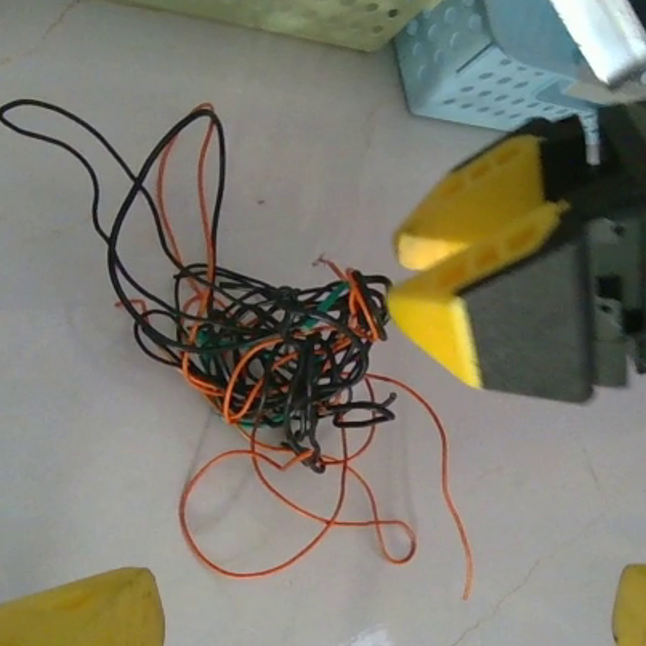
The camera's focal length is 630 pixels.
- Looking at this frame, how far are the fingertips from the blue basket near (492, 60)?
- 312 millimetres
